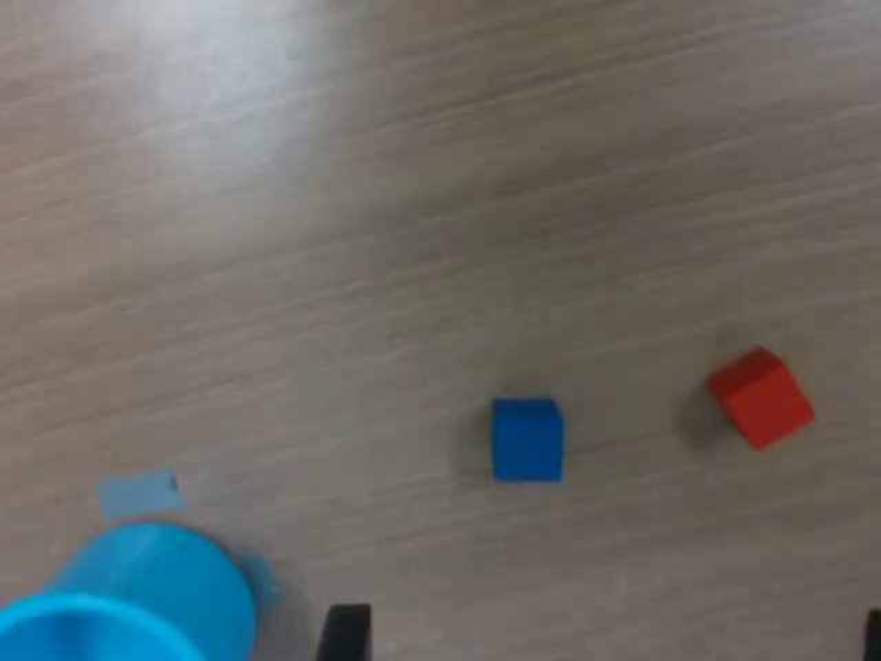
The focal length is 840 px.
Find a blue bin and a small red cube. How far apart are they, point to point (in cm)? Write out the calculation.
Blue bin: pixel (152, 591), depth ≈ 29.5 cm
Small red cube: pixel (757, 389), depth ≈ 31.0 cm
Offset in the image plane ≈ 22.7 cm
Depth offset = 31.0 - 29.5 = 1.5 cm
Total distance = sqrt(offset in the image plane^2 + depth offset^2) = sqrt(22.7^2 + 1.5^2) = 22.7 cm
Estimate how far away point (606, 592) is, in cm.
35.7
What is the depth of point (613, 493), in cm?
34.7
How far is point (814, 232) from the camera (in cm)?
32.3
